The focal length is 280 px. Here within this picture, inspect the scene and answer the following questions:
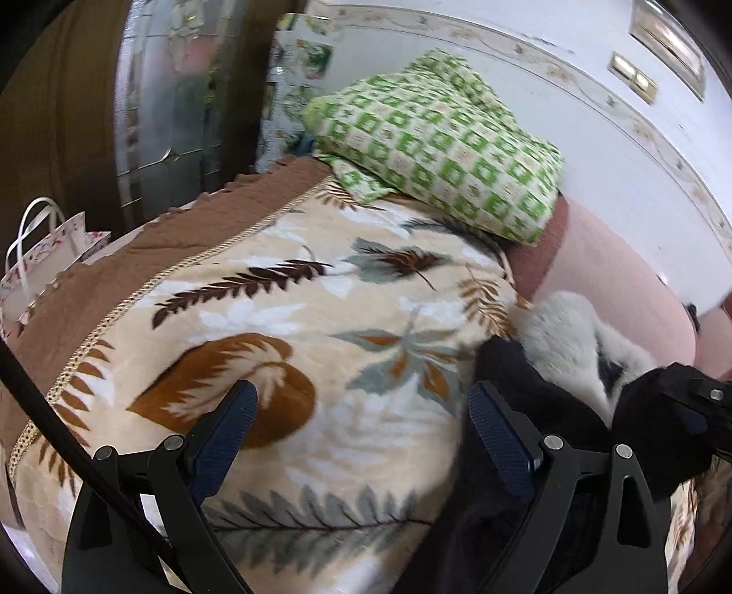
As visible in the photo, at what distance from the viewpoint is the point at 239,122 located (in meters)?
0.688

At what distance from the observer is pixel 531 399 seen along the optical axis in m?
0.222

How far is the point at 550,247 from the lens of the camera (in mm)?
479

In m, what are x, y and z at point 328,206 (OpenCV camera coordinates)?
(-0.064, -0.176, 0.478)

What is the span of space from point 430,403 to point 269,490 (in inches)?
6.44

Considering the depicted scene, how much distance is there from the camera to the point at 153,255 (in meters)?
0.276

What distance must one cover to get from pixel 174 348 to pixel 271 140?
28.36 inches

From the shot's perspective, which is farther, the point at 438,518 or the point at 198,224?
the point at 198,224

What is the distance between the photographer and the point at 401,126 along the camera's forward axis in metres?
0.433

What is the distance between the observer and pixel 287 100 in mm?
626

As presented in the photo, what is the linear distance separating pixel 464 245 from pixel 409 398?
1.164ft

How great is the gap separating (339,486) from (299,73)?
0.899 m

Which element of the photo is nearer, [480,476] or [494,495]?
[494,495]

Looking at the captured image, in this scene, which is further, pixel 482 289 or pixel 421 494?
pixel 482 289

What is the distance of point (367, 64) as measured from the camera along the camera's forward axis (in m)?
0.586

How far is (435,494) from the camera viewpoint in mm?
190

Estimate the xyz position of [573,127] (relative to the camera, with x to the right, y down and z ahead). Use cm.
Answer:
(57.4, -48.7, 49.4)

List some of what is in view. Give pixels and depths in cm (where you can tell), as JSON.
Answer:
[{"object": "leaf-patterned blanket", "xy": [284, 311], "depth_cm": 29.4}, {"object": "green checked pillow", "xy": [439, 146], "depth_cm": 41.7}, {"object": "white paper bag", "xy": [41, 256]}, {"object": "white wall", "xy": [595, 151]}, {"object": "black garment", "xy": [540, 411]}, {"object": "pink cushion", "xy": [618, 274]}]
